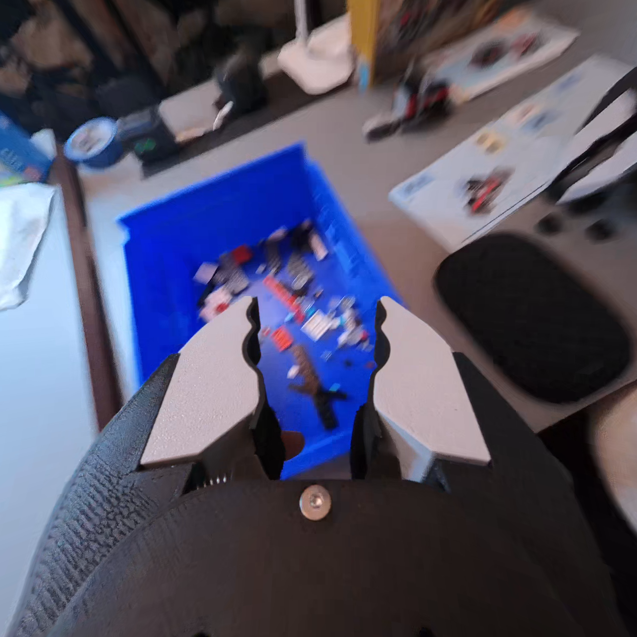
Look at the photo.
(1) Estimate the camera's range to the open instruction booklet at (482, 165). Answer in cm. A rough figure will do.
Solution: ~37 cm.
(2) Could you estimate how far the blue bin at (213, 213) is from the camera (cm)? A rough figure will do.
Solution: ~31 cm.
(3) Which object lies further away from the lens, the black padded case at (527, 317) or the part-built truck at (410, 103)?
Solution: The part-built truck.
